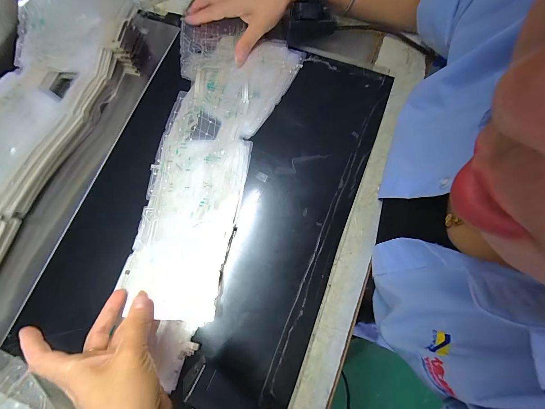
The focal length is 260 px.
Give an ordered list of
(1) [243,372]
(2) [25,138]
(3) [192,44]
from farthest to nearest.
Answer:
(3) [192,44], (2) [25,138], (1) [243,372]

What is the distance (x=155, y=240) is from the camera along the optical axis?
297 mm

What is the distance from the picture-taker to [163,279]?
279mm

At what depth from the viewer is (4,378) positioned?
0.276m

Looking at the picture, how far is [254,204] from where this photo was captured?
31.4cm

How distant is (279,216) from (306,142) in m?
0.107

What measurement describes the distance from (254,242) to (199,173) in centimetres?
11.3

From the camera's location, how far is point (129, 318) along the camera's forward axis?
0.230 m

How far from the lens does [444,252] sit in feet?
0.572

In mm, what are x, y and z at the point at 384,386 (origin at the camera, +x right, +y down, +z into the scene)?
(429, 695, 975)

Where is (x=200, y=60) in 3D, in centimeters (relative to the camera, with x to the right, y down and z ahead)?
(-10.3, -20.7, 36.6)

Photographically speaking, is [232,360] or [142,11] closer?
[232,360]

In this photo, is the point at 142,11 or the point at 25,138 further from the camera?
the point at 142,11

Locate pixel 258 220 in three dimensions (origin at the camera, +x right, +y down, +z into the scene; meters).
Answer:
(-0.017, 0.019, 0.309)

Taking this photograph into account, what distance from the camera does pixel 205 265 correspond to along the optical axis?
0.942 ft

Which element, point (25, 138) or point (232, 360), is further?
point (25, 138)

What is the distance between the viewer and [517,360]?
0.484 ft

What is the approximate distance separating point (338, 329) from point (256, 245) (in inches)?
5.04

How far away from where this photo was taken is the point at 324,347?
0.273 meters

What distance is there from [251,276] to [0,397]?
293mm

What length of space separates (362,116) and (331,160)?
77mm

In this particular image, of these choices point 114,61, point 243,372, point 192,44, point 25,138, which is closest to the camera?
point 243,372

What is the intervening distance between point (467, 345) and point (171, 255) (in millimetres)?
277
